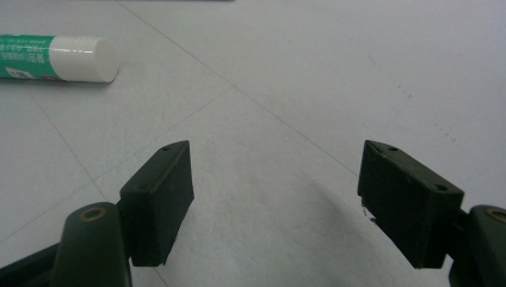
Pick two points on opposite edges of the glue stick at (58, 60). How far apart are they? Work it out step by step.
Real size ~ 2.4 cm
Edges: (58, 80), (59, 37)
Size in pixels = sqrt((59 - 58)**2 + (80 - 37)**2) = 43 px
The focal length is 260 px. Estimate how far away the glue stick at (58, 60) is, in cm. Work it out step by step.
Depth = focal length * real size / size in pixels = 260 * 2.4 / 43 = 14.5 cm
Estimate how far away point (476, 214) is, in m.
0.062
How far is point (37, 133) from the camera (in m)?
0.138
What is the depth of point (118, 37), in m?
0.188
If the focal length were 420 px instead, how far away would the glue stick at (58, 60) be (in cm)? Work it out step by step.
Depth = focal length * real size / size in pixels = 420 * 2.4 / 43 = 23.4 cm
